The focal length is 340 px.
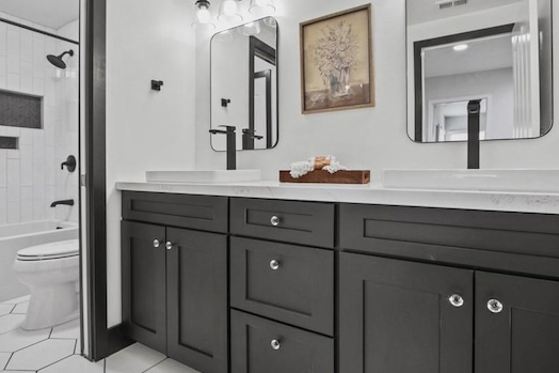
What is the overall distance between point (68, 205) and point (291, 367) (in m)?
2.73

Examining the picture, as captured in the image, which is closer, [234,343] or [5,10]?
[234,343]

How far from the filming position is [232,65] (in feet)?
7.04

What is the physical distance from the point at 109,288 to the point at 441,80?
195 cm

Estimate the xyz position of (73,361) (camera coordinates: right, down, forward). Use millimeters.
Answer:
(-1048, 886, 1728)

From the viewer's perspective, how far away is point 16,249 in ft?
8.22

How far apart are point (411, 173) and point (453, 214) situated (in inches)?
9.0

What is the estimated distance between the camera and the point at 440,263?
1013 mm

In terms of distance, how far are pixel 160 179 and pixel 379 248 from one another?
1197 millimetres

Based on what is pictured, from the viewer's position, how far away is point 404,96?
5.22 feet

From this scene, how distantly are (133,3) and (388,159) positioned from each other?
5.49ft

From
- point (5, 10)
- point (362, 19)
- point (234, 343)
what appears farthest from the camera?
point (5, 10)

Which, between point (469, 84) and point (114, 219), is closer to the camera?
point (469, 84)

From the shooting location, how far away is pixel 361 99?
5.59 ft

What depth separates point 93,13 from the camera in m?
1.67

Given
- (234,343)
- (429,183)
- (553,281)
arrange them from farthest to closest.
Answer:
(234,343), (429,183), (553,281)

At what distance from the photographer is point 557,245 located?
0.87 meters

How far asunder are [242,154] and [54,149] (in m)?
2.23

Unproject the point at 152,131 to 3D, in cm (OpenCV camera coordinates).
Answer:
(-78, -33, 204)

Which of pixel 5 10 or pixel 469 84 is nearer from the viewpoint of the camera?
pixel 469 84

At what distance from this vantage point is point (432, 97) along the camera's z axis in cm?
153

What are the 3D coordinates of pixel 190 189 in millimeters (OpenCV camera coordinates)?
(-404, 13, 1528)

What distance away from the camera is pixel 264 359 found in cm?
134
